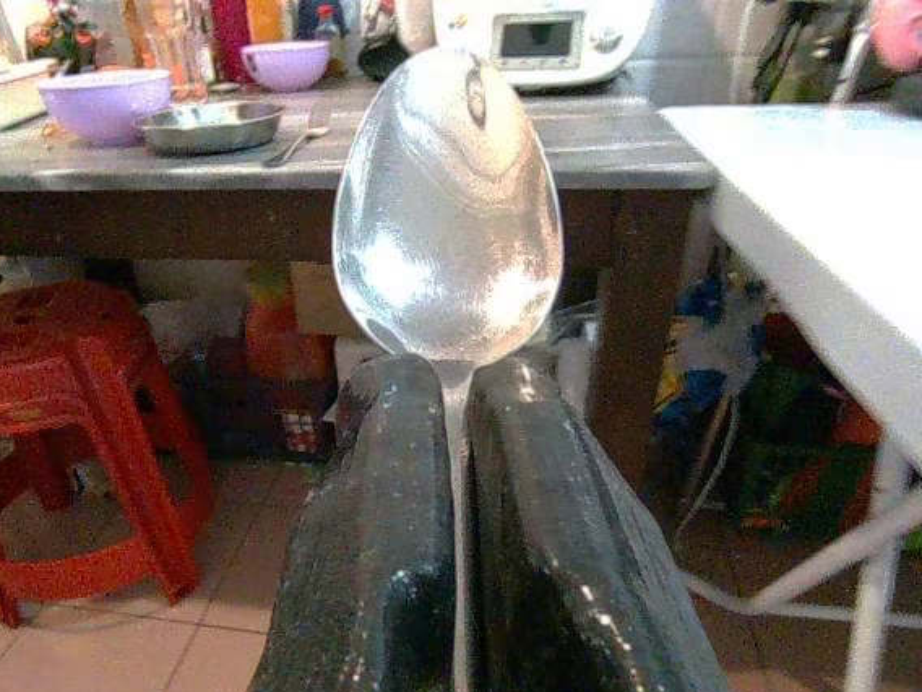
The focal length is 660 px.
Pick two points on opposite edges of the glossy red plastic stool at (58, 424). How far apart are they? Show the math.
True size ≈ 48.6 cm
Edges: (13, 290), (116, 592)
Size in the image = sqrt((116 - 13)^2 + (592 - 290)^2) = 319 px
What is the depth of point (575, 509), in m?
0.062
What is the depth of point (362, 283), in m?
0.119
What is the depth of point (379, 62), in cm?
104.7
